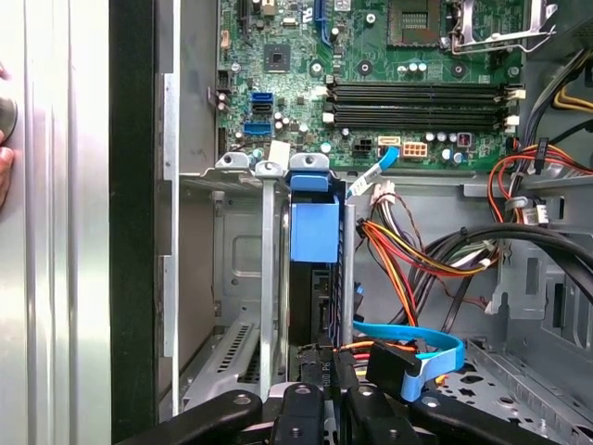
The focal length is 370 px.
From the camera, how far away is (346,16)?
0.30m

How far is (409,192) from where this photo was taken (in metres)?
0.31

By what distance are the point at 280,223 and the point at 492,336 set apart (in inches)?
9.82

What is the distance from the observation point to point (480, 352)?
288 mm

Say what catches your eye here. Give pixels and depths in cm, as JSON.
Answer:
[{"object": "disk", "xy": [316, 232], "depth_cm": 16.5}]

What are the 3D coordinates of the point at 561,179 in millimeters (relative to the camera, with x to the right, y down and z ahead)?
(173, -31, 237)

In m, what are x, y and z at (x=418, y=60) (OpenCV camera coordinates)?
(0.099, -0.135, 0.296)

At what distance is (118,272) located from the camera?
15.1 centimetres

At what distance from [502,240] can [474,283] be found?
0.227ft

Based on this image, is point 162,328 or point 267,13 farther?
point 267,13

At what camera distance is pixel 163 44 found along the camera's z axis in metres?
0.15

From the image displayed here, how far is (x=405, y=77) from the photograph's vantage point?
0.974 ft

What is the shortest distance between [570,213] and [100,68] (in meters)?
0.39

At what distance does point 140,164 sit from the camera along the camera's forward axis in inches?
5.88

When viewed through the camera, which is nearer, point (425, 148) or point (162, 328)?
point (162, 328)

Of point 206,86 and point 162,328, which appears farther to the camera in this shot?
point 206,86

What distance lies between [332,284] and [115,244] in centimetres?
9.6

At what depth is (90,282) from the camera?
333 mm
